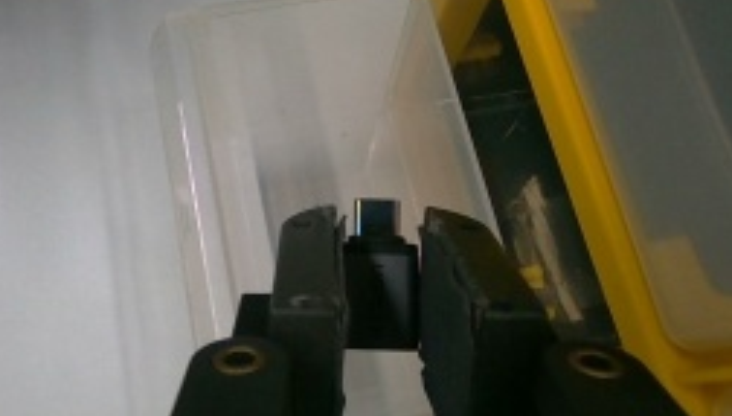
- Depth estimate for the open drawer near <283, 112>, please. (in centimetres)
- around 22.5 cm
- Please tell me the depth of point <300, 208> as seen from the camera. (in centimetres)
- around 26.5 cm
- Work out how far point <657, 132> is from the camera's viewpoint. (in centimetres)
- around 13.6 cm
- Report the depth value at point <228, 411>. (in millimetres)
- around 61 mm
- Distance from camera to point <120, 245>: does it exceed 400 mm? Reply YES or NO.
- NO
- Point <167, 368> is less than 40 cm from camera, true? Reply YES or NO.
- YES
